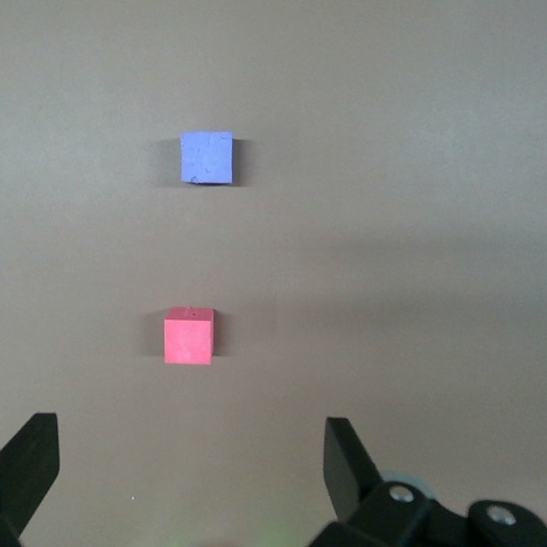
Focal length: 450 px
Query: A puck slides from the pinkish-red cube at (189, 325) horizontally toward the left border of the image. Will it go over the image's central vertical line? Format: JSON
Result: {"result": "no"}
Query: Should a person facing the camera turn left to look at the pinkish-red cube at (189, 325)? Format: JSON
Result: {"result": "no"}
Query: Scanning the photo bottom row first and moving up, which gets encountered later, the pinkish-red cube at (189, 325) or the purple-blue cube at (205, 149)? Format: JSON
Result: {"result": "the purple-blue cube"}
